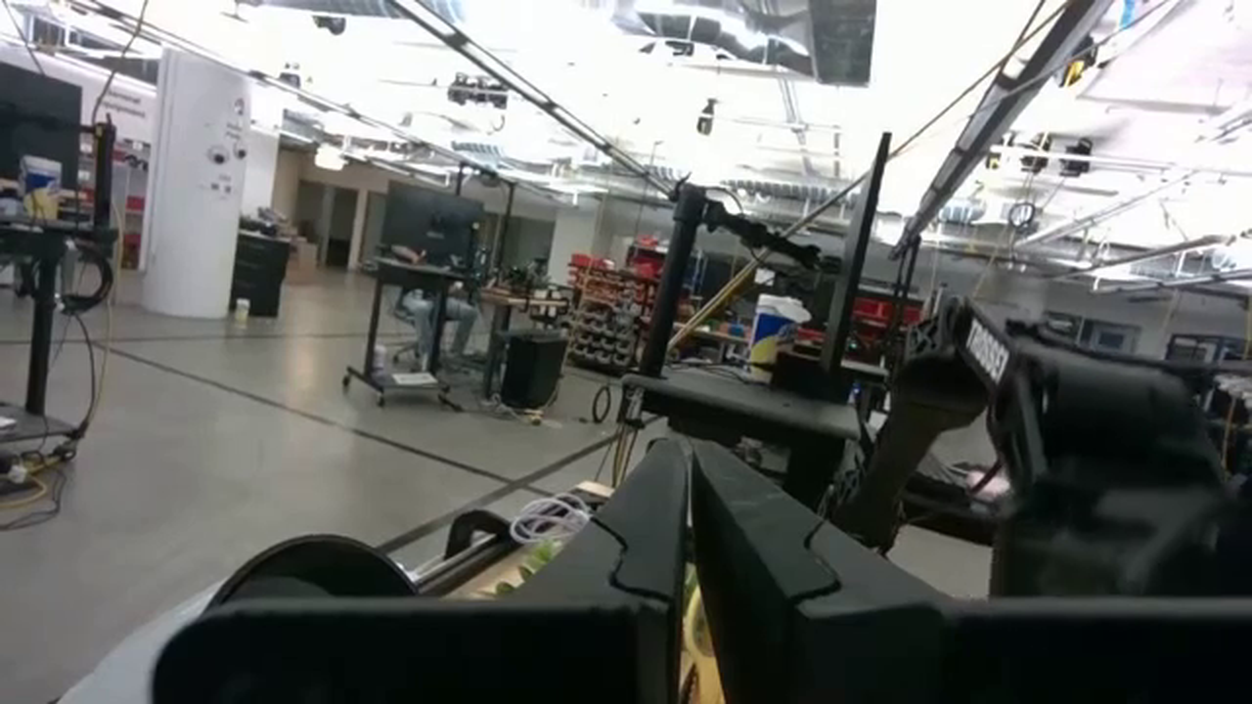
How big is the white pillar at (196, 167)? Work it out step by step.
True size ≈ 166.6 cm
Edge pixels: (181, 315), (208, 61)
Size in pixels = sqrt((208 - 181)^2 + (315 - 61)^2) = 255 px
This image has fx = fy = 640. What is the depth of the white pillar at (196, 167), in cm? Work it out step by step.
Distance = focal length * true size / size in pixels = 640 * 166.6 / 255 = 418.1 cm
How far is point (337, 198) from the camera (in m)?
5.24
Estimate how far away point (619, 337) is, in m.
4.78
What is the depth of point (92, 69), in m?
4.03
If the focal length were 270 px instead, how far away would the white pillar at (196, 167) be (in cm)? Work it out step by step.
Distance = focal length * true size / size in pixels = 270 * 166.6 / 255 = 176.4 cm
